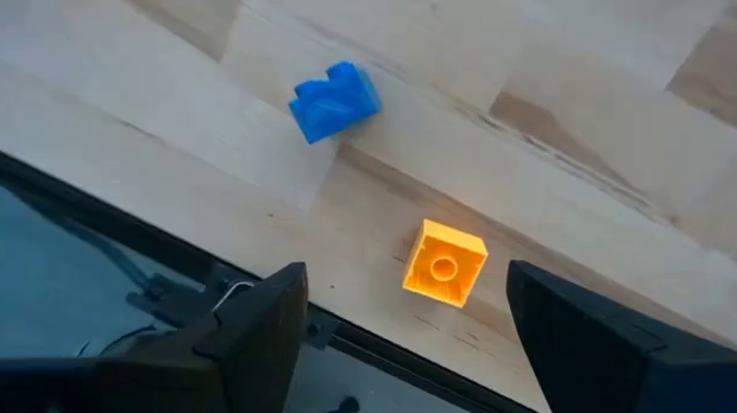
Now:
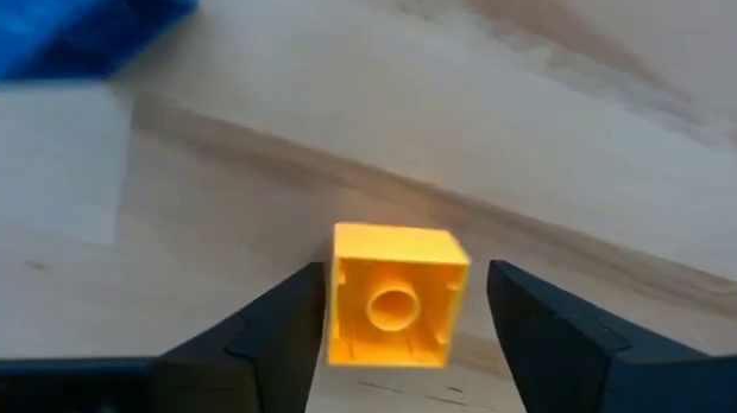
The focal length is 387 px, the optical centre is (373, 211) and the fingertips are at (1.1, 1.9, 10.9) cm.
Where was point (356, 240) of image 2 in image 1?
[434, 228]
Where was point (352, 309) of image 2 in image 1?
[423, 263]
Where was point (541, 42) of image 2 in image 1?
[551, 148]
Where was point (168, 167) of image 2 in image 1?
[346, 179]
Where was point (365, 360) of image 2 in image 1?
[421, 291]
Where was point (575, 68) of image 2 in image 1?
[570, 164]
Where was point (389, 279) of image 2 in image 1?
[446, 252]
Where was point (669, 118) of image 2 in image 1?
[628, 200]
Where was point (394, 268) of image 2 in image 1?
[449, 248]
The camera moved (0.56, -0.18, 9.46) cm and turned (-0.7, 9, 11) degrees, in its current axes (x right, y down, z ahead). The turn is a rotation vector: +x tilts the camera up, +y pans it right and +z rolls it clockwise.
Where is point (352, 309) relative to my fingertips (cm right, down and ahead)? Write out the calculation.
In image 1: (423, 263)
Lens distortion: small
Corrected for the turn = (423, 263) rotated by (0.7, -9, -11) degrees = (371, 253)
Shift in y = 253 - 309 = -56 px
Pixels from centre = 253 - 211 = 42 px
Depth = (focal length × move down - pixels from centre × move ahead) / shift = (387 × (-0.18) - 42 × 9.46) / (-56) = (-69.66 - 397.32) / (-56) = -466.98 / (-56) = 8.3 cm
Right of the camera = (x - centre x) × depth / focal length = (352 - 373) × 8.3 / 387 = -0.5 cm
Down from the camera = (y - centre y) × depth / focal length = (309 - 211) × 8.3 / 387 = 2.1 cm
From the fingertips = (right, down, depth) - fingertips = (-0.5, 2.1, 8.3) - (1.1, 1.9, 10.9) = (-1.6, 0.2, -2.6) cm
Between the fingers? maybe
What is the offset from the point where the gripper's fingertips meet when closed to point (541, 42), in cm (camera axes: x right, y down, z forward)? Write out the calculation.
In image 1: (551, 148)
Lens distortion: small
Corrected for the turn = (551, 148) rotated by (0.7, -9, -11) degrees = (468, 121)
Shift in y = 121 - 42 = 79 px
Pixels from centre = 121 - 211 = -90 px
Depth = (focal length × move down - pixels from centre × move ahead) / shift = (387 × (-0.18) - (-90) × 9.46) / 79 = (-69.66 - (-851.4)) / 79 = 781.74 / 79 = 9.9 cm
Right of the camera = (x - centre x) × depth / focal length = (541 - 373) × 9.9 / 387 = 4.3 cm
Down from the camera = (y - centre y) × depth / focal length = (42 - 211) × 9.9 / 387 = -4.3 cm
From the fingertips = (right, down, depth) - fingertips = (4.3, -4.3, 9.9) - (1.1, 1.9, 10.9) = (3.2, -6.2, -1.0) cm
Between the fingers? no
